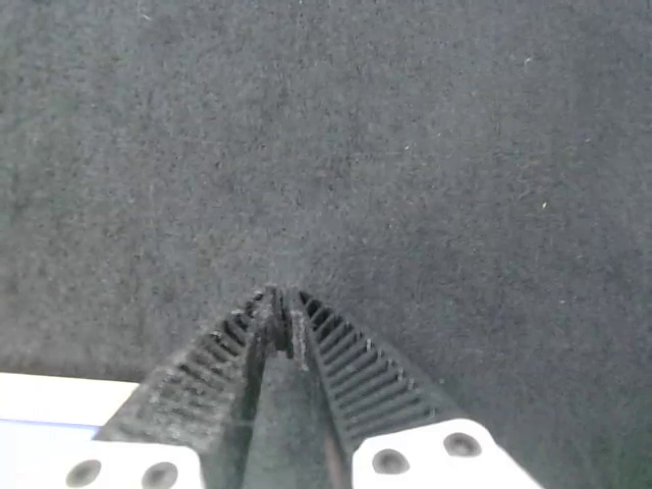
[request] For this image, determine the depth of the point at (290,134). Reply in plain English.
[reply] Its depth is about 15.0 cm.
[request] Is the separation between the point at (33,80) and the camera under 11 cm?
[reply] no
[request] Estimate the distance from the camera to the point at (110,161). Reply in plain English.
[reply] Estimated at 14.9 cm.
